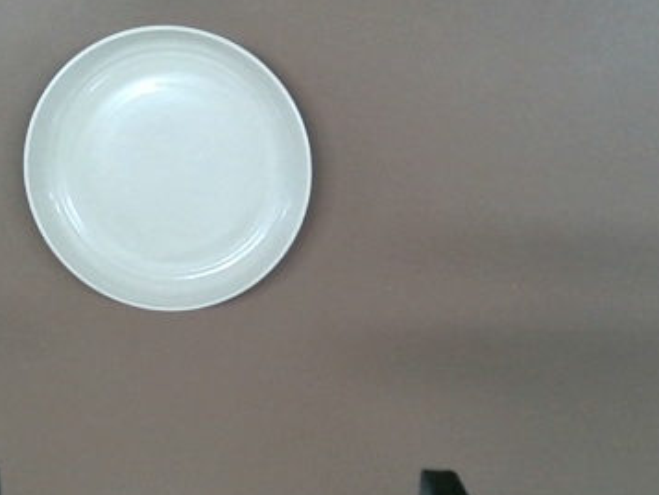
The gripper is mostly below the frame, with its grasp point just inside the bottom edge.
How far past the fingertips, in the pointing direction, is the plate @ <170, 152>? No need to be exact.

About 36 centimetres.

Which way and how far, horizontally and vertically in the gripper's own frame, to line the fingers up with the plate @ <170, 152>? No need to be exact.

Left 5 centimetres, then up 7 centimetres.

